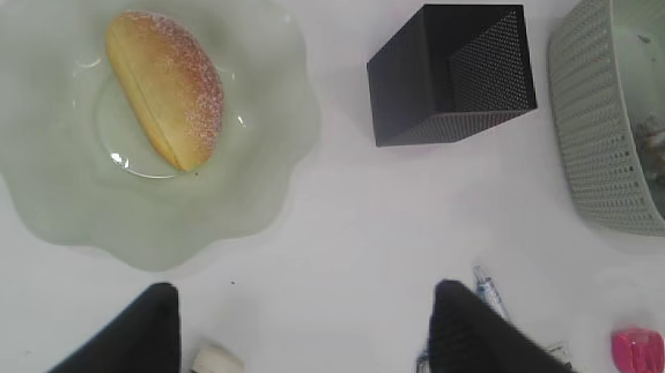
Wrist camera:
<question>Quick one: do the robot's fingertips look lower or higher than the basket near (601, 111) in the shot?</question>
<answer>lower</answer>
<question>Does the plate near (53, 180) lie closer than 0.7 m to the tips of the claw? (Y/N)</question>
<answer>Y</answer>
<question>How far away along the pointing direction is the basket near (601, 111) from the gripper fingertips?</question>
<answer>0.313 m</answer>
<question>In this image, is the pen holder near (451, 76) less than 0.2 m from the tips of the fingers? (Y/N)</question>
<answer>N</answer>
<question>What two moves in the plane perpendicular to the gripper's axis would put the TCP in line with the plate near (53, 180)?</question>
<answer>left 0.162 m and down 0.066 m</answer>
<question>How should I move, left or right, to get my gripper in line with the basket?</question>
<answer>right</answer>
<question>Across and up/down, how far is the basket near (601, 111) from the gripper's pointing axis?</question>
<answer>right 0.222 m and down 0.037 m</answer>
